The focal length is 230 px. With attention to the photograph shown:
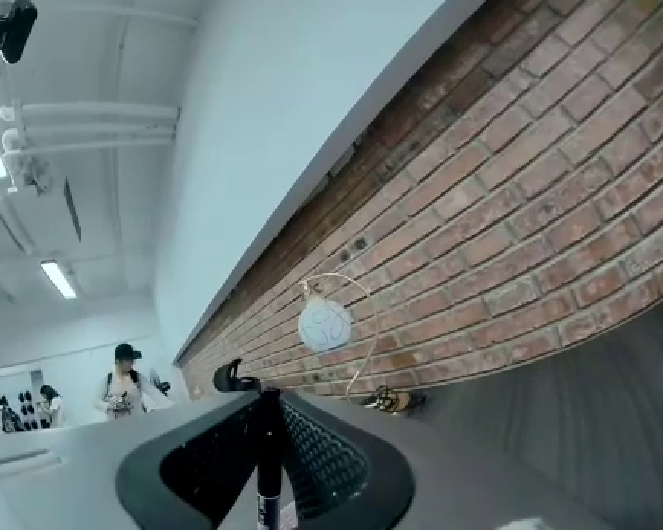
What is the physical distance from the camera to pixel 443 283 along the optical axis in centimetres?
55.1

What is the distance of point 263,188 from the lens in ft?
2.46

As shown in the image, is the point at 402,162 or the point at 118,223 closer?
the point at 402,162

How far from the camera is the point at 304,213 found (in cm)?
82.6

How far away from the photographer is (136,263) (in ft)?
9.44

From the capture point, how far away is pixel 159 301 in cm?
292.0

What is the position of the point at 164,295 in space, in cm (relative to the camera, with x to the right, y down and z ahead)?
(-221.3, 39.5, 253.3)

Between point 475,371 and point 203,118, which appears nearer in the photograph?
point 475,371

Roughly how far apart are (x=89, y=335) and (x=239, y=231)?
438.5 cm

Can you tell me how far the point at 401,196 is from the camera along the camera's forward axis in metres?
0.59

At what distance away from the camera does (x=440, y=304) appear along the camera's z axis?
560 millimetres

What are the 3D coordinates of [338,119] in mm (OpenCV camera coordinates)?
(29, -347, 518)

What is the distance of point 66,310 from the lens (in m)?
2.40

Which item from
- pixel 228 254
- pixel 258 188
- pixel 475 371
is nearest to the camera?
pixel 475 371

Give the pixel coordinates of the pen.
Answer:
(268,509)

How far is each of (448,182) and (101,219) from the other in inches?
128.89

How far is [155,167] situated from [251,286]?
1848mm

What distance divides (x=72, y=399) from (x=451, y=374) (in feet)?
16.57
